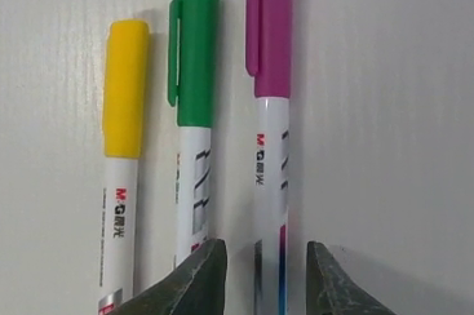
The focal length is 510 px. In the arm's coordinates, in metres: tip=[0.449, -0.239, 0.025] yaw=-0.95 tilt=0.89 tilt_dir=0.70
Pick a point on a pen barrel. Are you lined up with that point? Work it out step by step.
Pen barrel: pixel (194, 146)
Where the gripper would land if lowered straight down: (291, 255)
Gap right in the image: about -0.028 m
Gap up in the image: about 0.033 m
Image right, in the arm's axes = (cos(yaw), sin(yaw)) = (cos(-0.95), sin(-0.95)) = (0.582, -0.813)
Image up, in the arm's axes = (-sin(yaw), cos(yaw)) = (0.813, 0.582)
Move = gap right * image right + gap up * image up = -0.028 * (0.582, -0.813) + 0.033 * (0.813, 0.582) = (0.011, 0.042) m
New position = tip + move = (0.449, -0.239) + (0.011, 0.042) = (0.460, -0.197) m
Distance to move = sqrt(0.011^2 + 0.042^2) = 0.043 m
Lined up (within 0.02 m)? 0.043 >= 0.02, so no
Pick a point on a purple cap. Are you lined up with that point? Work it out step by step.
Purple cap: pixel (269, 1)
Where the gripper would land if lowered straight down: (291, 255)
Gap right in the image: about -0.006 m
Gap up in the image: about 0.073 m
Image right, in the arm's axes = (cos(yaw), sin(yaw)) = (cos(-0.95), sin(-0.95)) = (0.582, -0.813)
Image up, in the arm's axes = (-sin(yaw), cos(yaw)) = (0.813, 0.582)
Move = gap right * image right + gap up * image up = -0.006 * (0.582, -0.813) + 0.073 * (0.813, 0.582) = (0.056, 0.047) m
New position = tip + move = (0.449, -0.239) + (0.056, 0.047) = (0.505, -0.192) m
Distance to move = sqrt(0.056^2 + 0.047^2) = 0.073 m
Lined up (within 0.02 m)? 0.073 >= 0.02, so no
